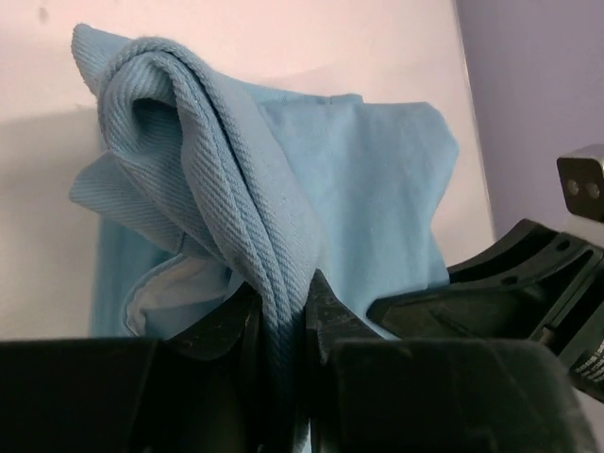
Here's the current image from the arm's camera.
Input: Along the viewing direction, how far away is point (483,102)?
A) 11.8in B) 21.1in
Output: B) 21.1in
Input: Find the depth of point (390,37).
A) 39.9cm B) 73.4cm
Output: A) 39.9cm
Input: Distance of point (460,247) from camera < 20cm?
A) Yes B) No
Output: B) No
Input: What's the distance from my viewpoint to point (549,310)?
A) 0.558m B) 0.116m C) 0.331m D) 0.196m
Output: D) 0.196m
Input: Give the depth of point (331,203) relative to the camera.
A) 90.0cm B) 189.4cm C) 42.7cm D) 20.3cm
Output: D) 20.3cm
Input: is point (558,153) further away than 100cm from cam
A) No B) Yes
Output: A) No
